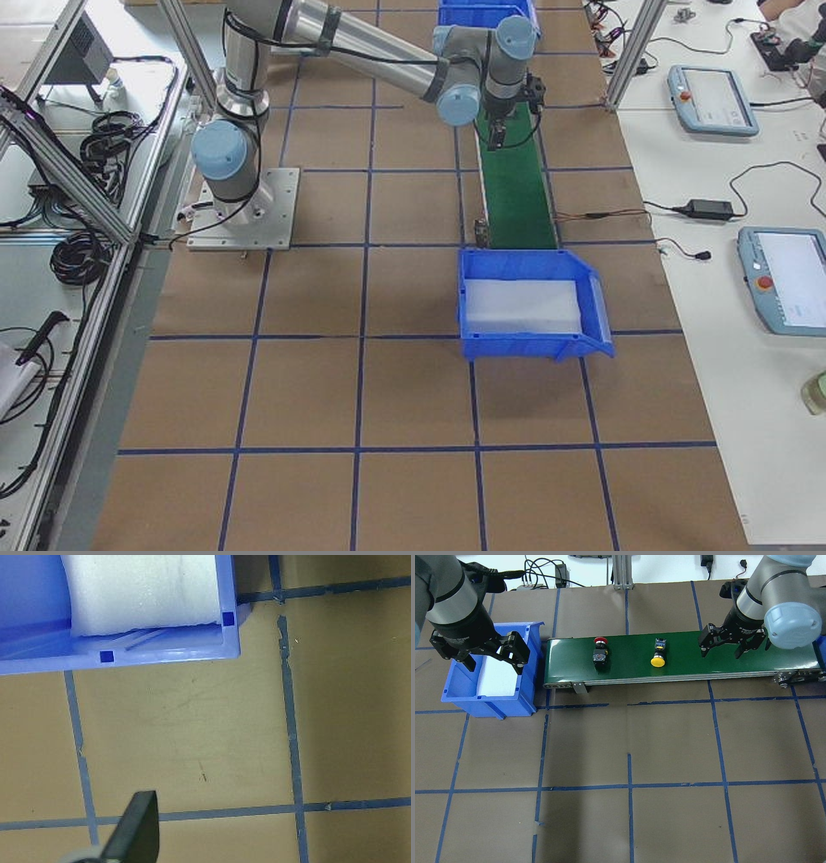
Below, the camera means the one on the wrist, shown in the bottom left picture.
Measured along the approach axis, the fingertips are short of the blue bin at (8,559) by 206 mm.
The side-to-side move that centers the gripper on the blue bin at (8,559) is 215 mm to the left.
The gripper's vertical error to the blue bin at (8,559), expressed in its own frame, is 105 mm up.
